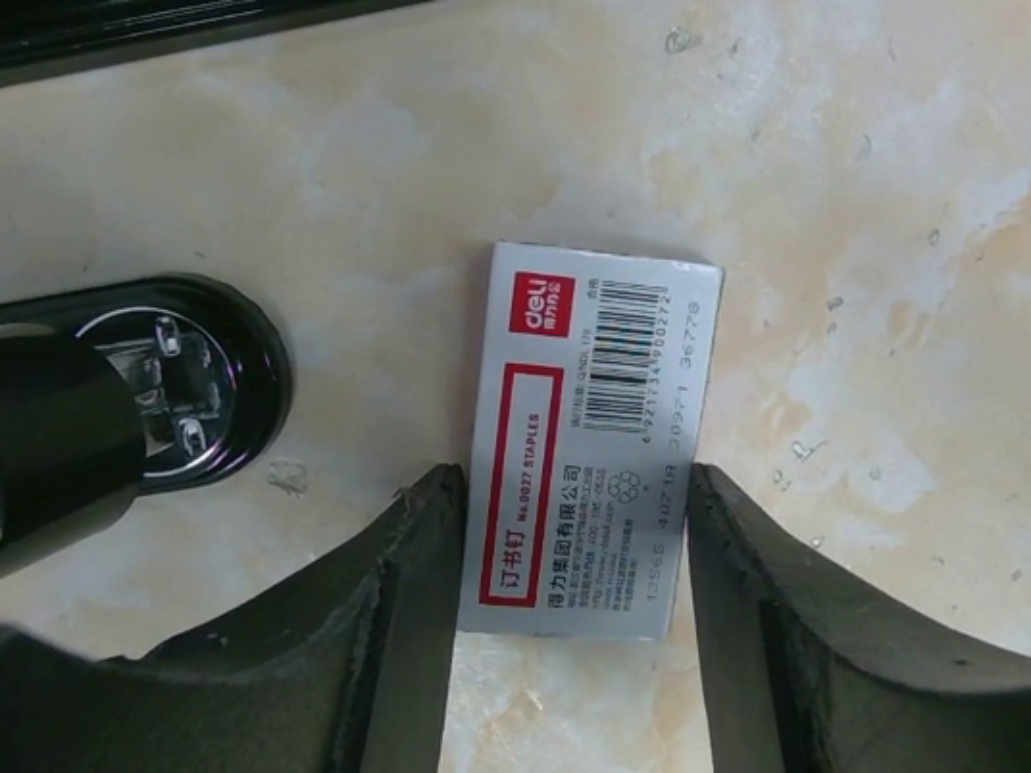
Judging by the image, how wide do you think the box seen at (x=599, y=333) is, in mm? 38 mm
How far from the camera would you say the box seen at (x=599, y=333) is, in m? 0.140 m
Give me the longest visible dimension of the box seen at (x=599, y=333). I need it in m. 0.067 m
